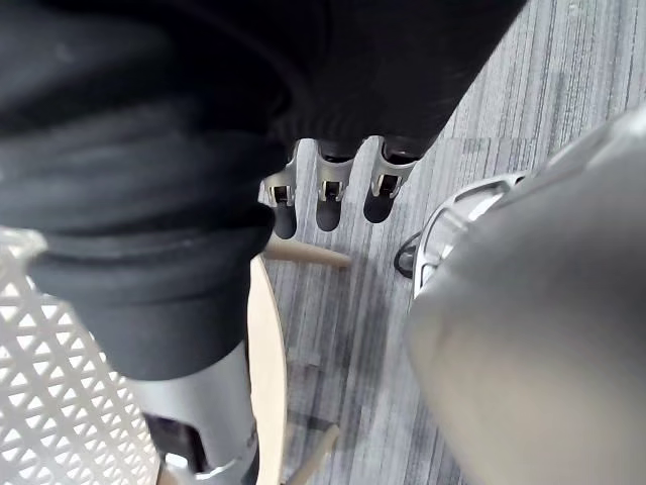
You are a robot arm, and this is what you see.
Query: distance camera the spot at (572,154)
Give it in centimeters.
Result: about 15.8 centimeters
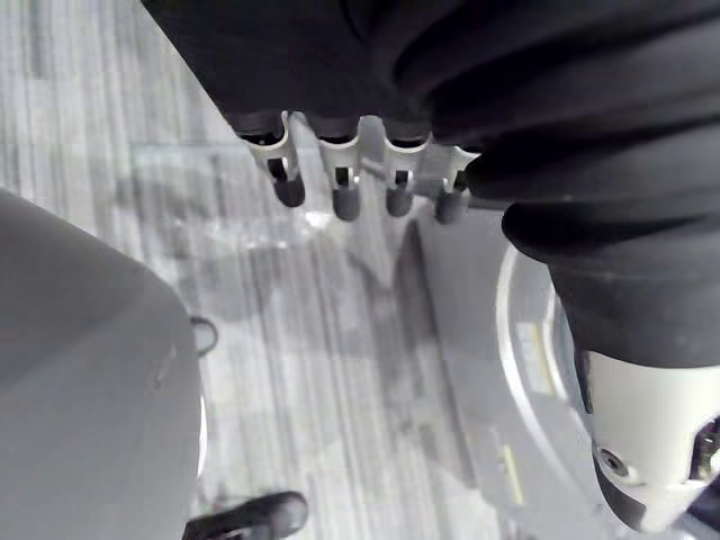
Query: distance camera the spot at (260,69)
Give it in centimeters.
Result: about 6.7 centimeters
